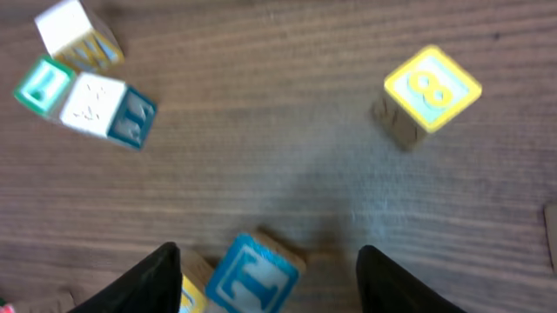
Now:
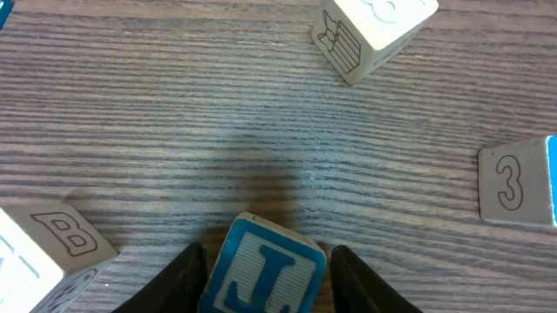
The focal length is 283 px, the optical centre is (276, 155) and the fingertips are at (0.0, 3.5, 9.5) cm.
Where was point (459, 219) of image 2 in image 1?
[529, 273]
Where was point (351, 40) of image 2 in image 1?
[407, 123]
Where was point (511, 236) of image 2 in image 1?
out of view
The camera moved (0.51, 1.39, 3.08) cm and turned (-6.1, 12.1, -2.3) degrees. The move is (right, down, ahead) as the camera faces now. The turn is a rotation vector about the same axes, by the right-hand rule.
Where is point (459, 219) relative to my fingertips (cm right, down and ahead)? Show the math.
Match in image 1: (529, 273)
Lens distortion: small
Corrected for the turn = (529, 273) rotated by (6.1, -12.1, 2.3) degrees = (428, 233)
Shift in x = 428 − 459 = -31 px
Pixels from centre = 428 − 276 = 152 px
Depth = (focal length × move right − pixels from centre × move ahead) / shift = (283 × 0.51 − 152 × 3.08) / (-31) = (144.33 − 468.16) / (-31) = -323.83 / (-31) = 10.4 cm
Right of the camera = (x − centre x) × depth / focal length = (459 − 276) × 10.4 / 283 = 6.7 cm
Down from the camera = (y − centre y) × depth / focal length = (219 − 155) × 10.4 / 283 = 2.4 cm
Offset = (right, down, depth) − fingertips = (6.7, 2.4, 10.4) − (0.0, 3.5, 9.5) = (6.7, -1.1, 0.9) cm
If I closed now, would that point be between the fingertips? no
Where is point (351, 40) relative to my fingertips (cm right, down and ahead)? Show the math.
Match in image 1: (407, 123)
Lens distortion: small
Corrected for the turn = (407, 123) rotated by (6.1, -12.1, 2.3) degrees = (343, 99)
Shift in y = 99 − 40 = 59 px
Pixels from centre = 99 − 155 = -56 px
Depth = (focal length × move down − pixels from centre × move ahead) / shift = (283 × 1.39 − (-56) × 3.08) / 59 = (393.37 − (-172.48)) / 59 = 565.85 / 59 = 9.6 cm
Right of the camera = (x − centre x) × depth / focal length = (351 − 276) × 9.6 / 283 = 2.5 cm
Down from the camera = (y − centre y) × depth / focal length = (40 − 155) × 9.6 / 283 = -3.9 cm
Offset = (right, down, depth) − fingertips = (2.5, -3.9, 9.6) − (0.0, 3.5, 9.5) = (2.5, -7.4, 0.1) cm
If I closed now, would that point be between the fingertips? no
